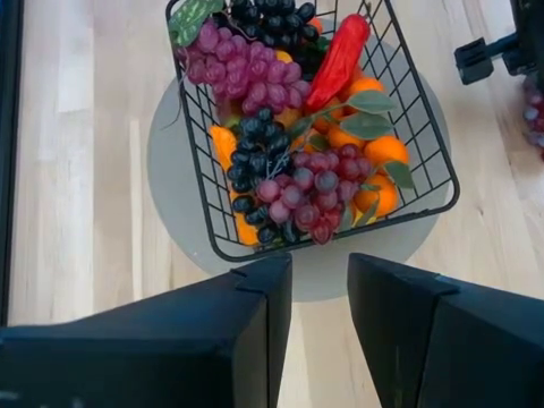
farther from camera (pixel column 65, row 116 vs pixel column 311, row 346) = pixel column 65, row 116
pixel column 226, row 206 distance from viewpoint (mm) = 455
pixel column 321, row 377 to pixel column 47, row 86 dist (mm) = 516
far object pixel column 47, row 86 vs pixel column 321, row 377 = pixel column 47, row 86
